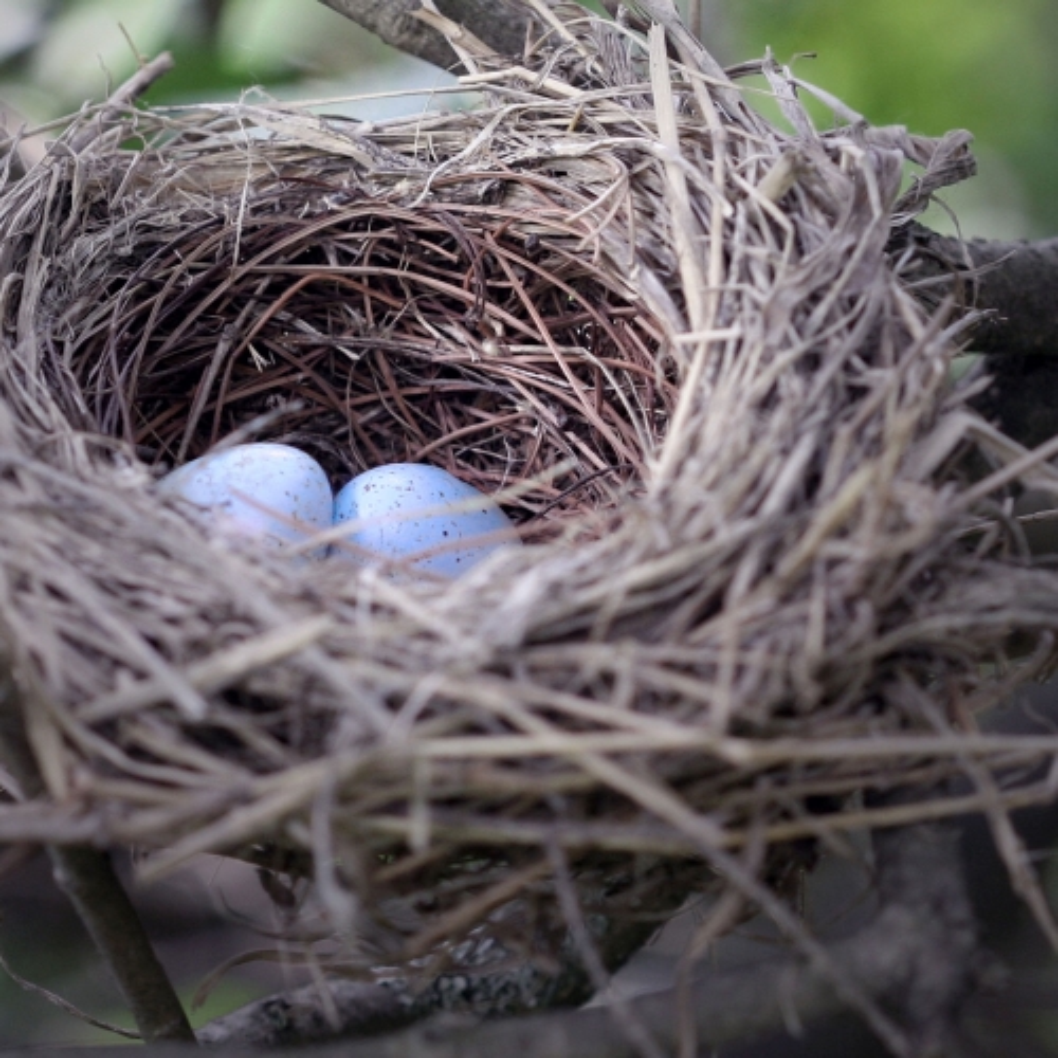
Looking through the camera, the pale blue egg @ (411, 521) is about 10.5 inches away.
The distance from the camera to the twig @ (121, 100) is 11.9 inches.
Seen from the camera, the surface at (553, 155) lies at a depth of 11.1 inches.
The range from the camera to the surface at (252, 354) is 11.8 inches.
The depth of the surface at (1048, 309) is 12.0 inches.
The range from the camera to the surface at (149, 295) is 11.5 inches.
